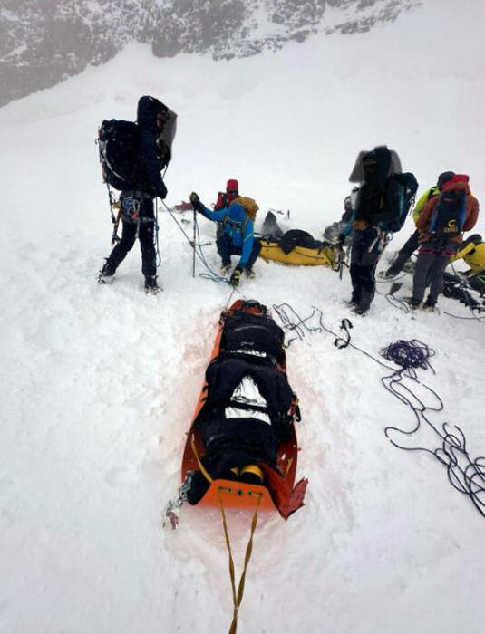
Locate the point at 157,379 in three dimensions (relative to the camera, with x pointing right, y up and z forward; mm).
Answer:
(-853, -631, 3197)

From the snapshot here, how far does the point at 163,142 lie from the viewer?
3861 millimetres

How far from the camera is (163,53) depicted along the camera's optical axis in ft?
104

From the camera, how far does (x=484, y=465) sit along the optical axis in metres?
2.69

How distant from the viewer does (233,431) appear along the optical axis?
2.28m

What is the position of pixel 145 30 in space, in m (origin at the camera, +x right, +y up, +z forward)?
(-9.96, 29.47, 32.81)

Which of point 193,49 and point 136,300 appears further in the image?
point 193,49

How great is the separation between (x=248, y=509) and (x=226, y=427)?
0.59 meters

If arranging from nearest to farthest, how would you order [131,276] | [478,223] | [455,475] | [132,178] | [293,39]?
1. [455,475]
2. [132,178]
3. [131,276]
4. [478,223]
5. [293,39]

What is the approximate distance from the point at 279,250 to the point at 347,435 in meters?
4.02

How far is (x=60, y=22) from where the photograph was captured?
107ft

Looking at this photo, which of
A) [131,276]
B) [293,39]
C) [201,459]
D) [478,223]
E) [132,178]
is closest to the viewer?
[201,459]

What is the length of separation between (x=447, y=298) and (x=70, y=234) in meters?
6.74

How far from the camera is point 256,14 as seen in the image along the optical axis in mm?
30453

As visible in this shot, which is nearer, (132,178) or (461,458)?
(461,458)

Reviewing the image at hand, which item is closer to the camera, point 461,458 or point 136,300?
point 461,458

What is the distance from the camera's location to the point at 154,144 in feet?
11.8

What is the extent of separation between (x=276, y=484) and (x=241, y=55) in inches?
1474

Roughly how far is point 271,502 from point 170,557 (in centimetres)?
72

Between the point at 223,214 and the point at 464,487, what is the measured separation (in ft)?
14.7

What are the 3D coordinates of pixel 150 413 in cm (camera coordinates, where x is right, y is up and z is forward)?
(-82, -86, 285)

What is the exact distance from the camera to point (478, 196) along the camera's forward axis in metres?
11.0

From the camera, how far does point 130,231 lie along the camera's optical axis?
420 cm
